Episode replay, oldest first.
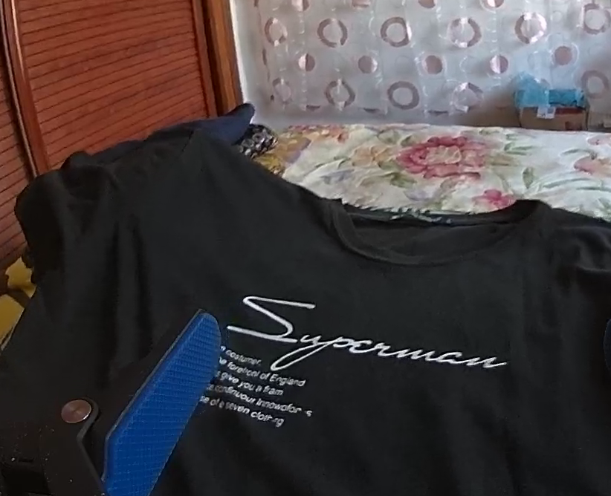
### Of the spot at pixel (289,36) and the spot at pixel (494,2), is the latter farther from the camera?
no

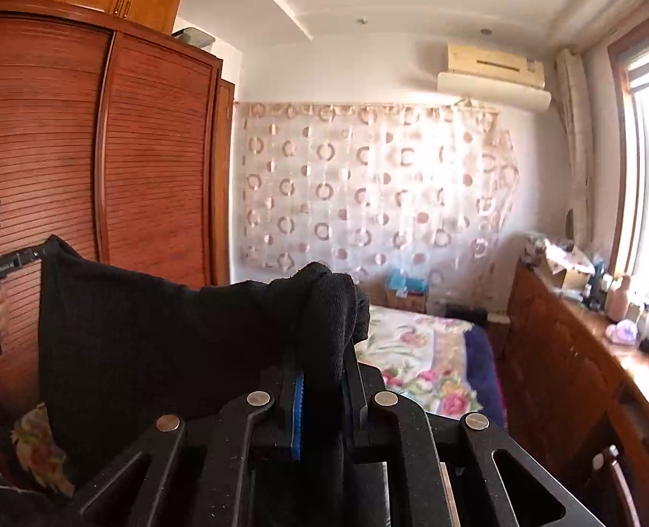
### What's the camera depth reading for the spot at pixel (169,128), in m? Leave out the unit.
1.12

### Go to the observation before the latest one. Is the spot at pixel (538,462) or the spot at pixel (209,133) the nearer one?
spot at pixel (538,462)

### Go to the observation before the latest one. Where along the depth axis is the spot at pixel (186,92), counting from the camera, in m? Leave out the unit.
1.29

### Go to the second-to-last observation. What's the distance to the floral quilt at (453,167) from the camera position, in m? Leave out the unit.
1.16

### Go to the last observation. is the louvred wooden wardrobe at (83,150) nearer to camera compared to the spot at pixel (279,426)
no

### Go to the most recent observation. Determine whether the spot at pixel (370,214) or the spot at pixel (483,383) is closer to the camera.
spot at pixel (483,383)

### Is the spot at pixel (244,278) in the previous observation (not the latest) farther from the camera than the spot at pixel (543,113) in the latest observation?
no

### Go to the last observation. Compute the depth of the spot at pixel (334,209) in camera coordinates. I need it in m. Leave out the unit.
2.28

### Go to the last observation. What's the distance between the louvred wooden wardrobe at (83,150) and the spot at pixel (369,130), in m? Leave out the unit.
1.89

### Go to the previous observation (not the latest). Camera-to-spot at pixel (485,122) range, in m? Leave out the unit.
1.95

